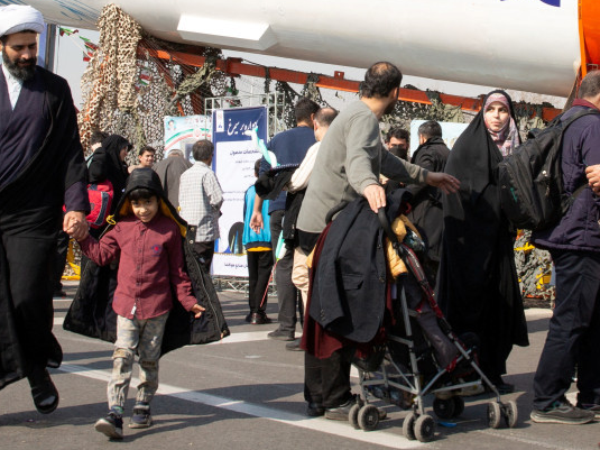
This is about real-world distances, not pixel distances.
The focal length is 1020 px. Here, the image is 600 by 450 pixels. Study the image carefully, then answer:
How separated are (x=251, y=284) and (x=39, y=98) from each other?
175 inches

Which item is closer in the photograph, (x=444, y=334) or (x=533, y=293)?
(x=444, y=334)

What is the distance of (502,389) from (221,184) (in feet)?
19.2

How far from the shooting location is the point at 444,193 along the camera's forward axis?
5.65m

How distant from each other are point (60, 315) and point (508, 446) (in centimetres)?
535

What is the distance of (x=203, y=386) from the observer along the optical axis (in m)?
5.84

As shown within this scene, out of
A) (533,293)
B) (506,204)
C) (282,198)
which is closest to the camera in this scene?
(506,204)

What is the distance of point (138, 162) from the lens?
9.74 meters

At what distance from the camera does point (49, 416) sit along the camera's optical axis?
496 cm

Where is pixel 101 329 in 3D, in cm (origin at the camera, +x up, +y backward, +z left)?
(-50, -493, 95)

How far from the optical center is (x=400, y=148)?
6850 mm

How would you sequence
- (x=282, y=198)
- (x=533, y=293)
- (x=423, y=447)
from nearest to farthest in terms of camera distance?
(x=423, y=447)
(x=282, y=198)
(x=533, y=293)

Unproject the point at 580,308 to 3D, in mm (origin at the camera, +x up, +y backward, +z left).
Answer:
(-384, -4945, -1319)

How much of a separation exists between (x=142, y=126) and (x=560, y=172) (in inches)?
296

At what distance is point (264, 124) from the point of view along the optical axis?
10893mm

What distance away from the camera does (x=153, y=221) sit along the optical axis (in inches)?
192

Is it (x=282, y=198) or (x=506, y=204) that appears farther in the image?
(x=282, y=198)

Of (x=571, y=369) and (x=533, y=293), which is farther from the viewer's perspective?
(x=533, y=293)

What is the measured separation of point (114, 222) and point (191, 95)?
7.22m

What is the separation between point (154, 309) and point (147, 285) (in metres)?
0.11

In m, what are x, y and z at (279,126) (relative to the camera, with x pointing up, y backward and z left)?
(1.12, -11.53, 0.23)

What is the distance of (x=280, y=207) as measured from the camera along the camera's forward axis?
801cm

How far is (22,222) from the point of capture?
4.73 metres
